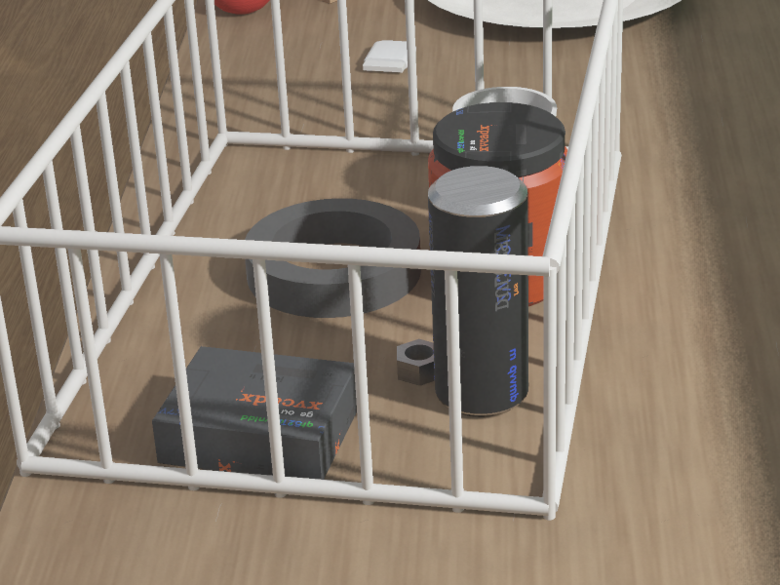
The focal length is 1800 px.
camera-to-box at (243, 413) distance	0.968 metres
the can at (485, 299)/the spot at pixel (271, 223) closer to camera	the can at (485, 299)
camera-to-spot at pixel (262, 255) distance	0.874 metres
the nut at (415, 362) depth estimate	1.033 metres
the spot at pixel (42, 293) observed depth	2.416 metres
